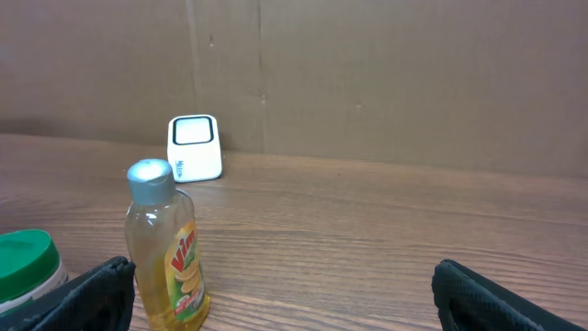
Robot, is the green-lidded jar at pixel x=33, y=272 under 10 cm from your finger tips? Nope
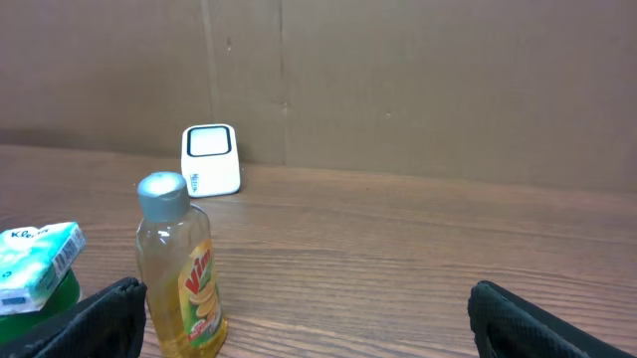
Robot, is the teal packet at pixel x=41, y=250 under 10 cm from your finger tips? Nope
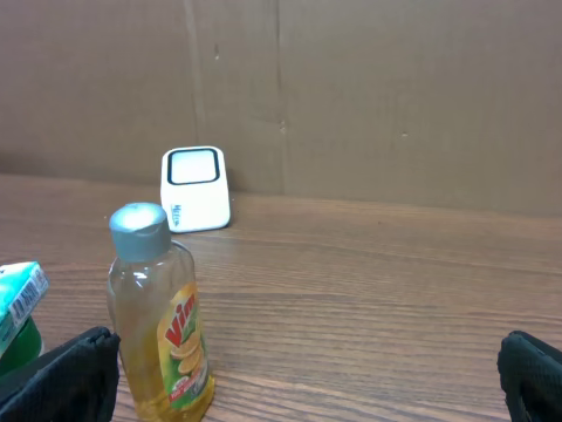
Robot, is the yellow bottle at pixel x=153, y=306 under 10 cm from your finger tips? Nope
